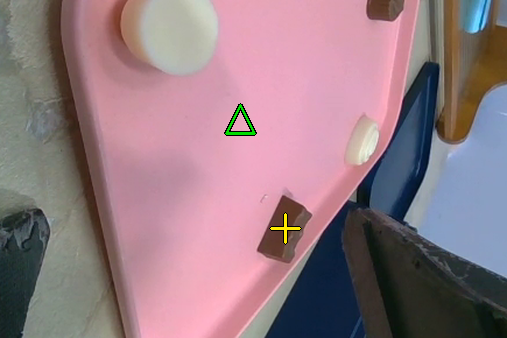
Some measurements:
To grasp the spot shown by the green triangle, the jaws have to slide right.
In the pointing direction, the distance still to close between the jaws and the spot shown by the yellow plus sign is 72 mm.
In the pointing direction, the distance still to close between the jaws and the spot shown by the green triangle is 78 mm.
